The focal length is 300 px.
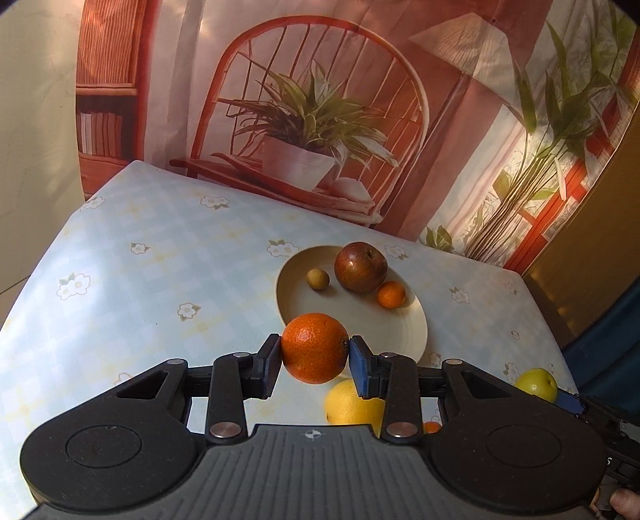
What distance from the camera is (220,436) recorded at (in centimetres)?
5.4

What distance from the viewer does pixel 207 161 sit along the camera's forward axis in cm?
56.1

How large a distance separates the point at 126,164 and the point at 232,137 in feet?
0.833

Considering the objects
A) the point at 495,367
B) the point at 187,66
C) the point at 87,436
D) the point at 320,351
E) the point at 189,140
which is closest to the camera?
the point at 87,436

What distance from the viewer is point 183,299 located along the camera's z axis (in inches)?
11.93

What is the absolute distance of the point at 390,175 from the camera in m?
0.573

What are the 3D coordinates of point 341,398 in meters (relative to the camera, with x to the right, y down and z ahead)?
(0.019, 0.117, 0.236)

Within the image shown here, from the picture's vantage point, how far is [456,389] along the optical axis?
75 mm

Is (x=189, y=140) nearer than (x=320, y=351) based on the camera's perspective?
No

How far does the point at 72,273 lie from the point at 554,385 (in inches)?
20.49

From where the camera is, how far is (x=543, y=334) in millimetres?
491

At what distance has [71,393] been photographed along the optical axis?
0.596 feet

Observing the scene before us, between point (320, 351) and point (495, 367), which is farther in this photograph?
point (495, 367)

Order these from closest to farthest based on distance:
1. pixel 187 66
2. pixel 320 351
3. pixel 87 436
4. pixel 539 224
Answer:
pixel 87 436 → pixel 320 351 → pixel 187 66 → pixel 539 224

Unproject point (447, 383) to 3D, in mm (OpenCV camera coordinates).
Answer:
(41, 39, 84)

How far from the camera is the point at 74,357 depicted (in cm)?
20.6

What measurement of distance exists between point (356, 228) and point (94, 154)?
601 millimetres

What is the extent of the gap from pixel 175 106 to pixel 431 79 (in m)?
0.468

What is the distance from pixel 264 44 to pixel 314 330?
0.477 meters

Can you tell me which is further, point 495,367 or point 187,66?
point 187,66

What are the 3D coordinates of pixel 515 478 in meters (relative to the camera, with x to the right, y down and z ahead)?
(0.039, 0.042, 0.037)

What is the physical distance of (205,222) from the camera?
402 millimetres

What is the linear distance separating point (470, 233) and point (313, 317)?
658 millimetres
